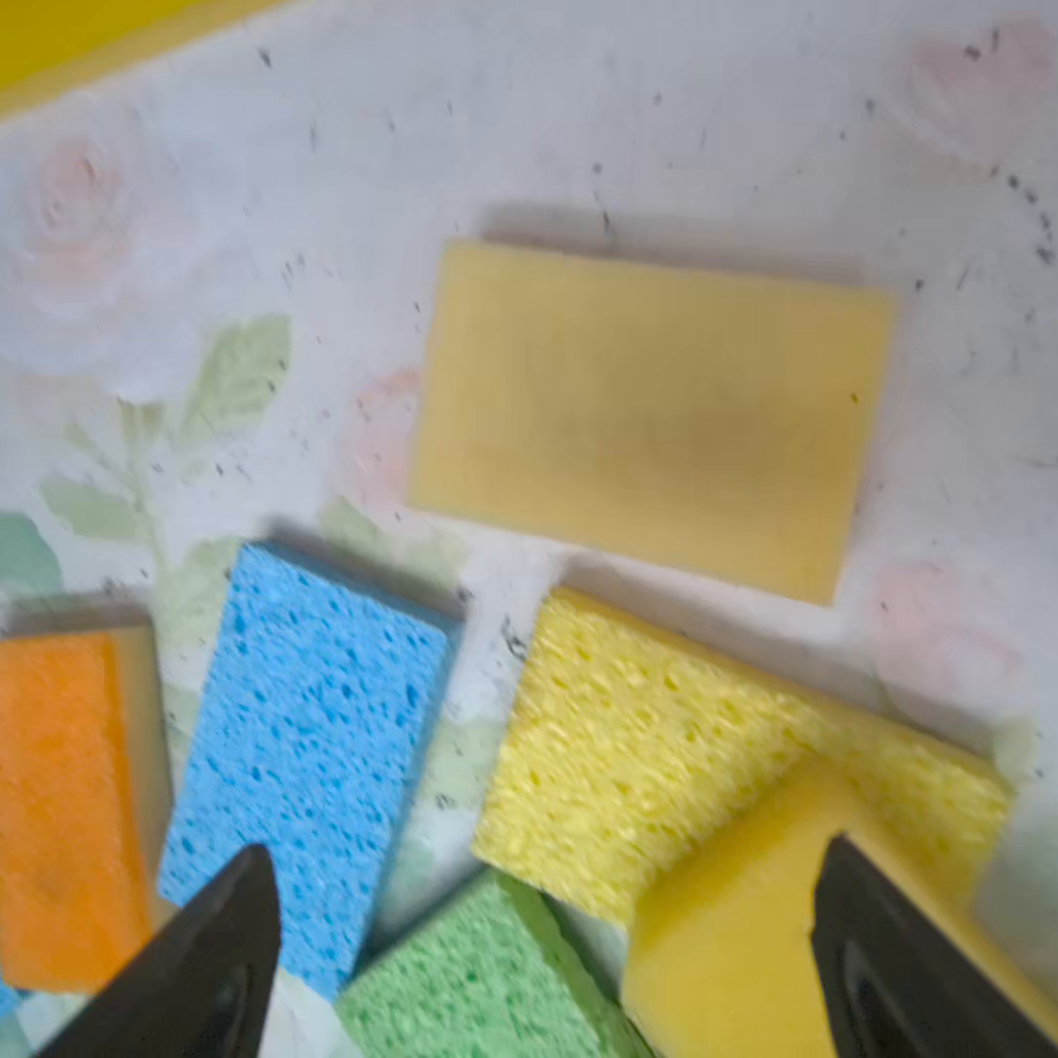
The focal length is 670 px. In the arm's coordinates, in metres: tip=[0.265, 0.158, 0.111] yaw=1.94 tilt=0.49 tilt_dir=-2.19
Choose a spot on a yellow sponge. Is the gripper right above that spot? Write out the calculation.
Yellow sponge: pixel (652, 742)
Spot straight below the gripper: (628, 677)
Offset right in the picture ≈ 0.007 m
Offset up in the picture ≈ -0.016 m
Picture right, in the arm's axes = (cos(yaw), sin(yaw)) = (cos(1.94), sin(1.94)) = (-0.361, 0.933)
Picture up, in the arm's axes = (-sin(yaw), cos(yaw)) = (-0.933, -0.361)
Move = offset right × picture right + offset up × picture up = 0.007 × (-0.361, 0.933) + (-0.016) × (-0.933, -0.361) = (0.012, 0.012) m
New position = tip + move = (0.265, 0.158) + (0.012, 0.012) = (0.277, 0.170) m
Distance to move = √(0.012² + 0.012²) = 0.017 m
Lined up (within 0.02 m)? 0.017 < 0.02, so yes
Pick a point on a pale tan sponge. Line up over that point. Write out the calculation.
Pale tan sponge: pixel (652, 407)
Spot straight below the gripper: (628, 677)
Offset right in the picture ≈ 0.006 m
Offset up in the picture ≈ 0.067 m
Picture right, in the arm's axes = (cos(yaw), sin(yaw)) = (cos(1.94), sin(1.94)) = (-0.361, 0.933)
Picture up, in the arm's axes = (-sin(yaw), cos(yaw)) = (-0.933, -0.361)
Move = offset right × picture right + offset up × picture up = 0.006 × (-0.361, 0.933) + 0.067 × (-0.933, -0.361) = (-0.065, -0.019) m
New position = tip + move = (0.265, 0.158) + (-0.065, -0.019) = (0.200, 0.139) m
Distance to move = √((-0.065)² + (-0.019)²) = 0.068 m
Lined up already (within 0.02 m)? 0.068 ≥ 0.02, so no
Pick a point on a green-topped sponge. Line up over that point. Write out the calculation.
Green-topped sponge: pixel (480, 986)
Spot straight below the gripper: (628, 677)
Offset right in the picture ≈ -0.040 m
Offset up in the picture ≈ -0.085 m
Picture right, in the arm's axes = (cos(yaw), sin(yaw)) = (cos(1.94), sin(1.94)) = (-0.361, 0.933)
Picture up, in the arm's axes = (-sin(yaw), cos(yaw)) = (-0.933, -0.361)
Move = offset right × picture right + offset up × picture up = -0.040 × (-0.361, 0.933) + (-0.085) × (-0.933, -0.361) = (0.094, -0.007) m
New position = tip + move = (0.265, 0.158) + (0.094, -0.007) = (0.359, 0.151) m
Distance to move = √(0.094² + (-0.007)²) = 0.094 m
Lined up already (within 0.02 m)? 0.094 ≥ 0.02, so no
